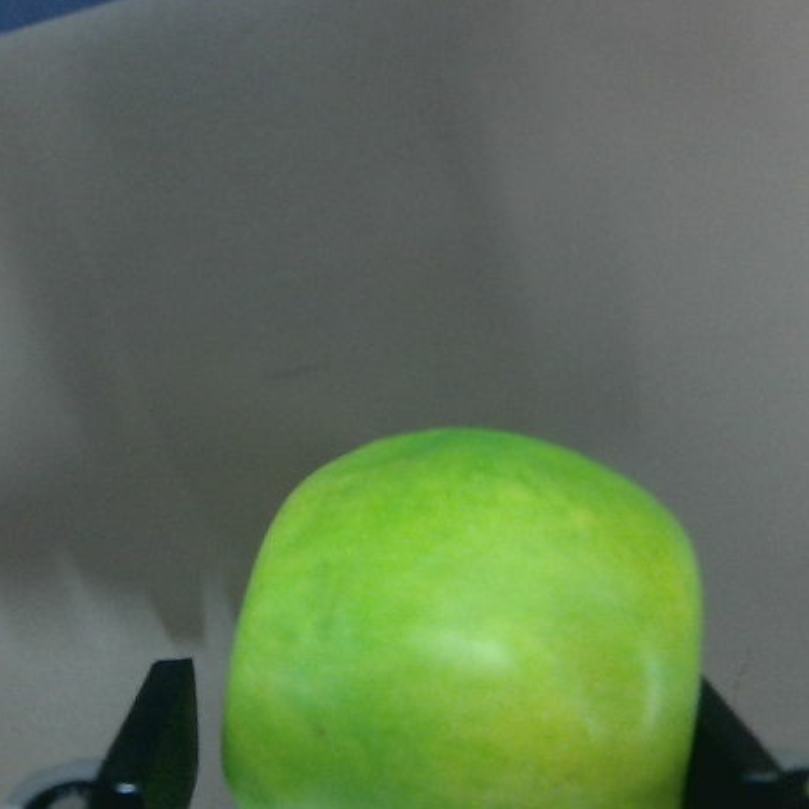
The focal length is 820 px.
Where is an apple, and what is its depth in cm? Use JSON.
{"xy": [469, 631], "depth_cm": 13.1}
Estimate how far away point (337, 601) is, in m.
0.137
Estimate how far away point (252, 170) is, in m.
0.165
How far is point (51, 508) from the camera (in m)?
0.168
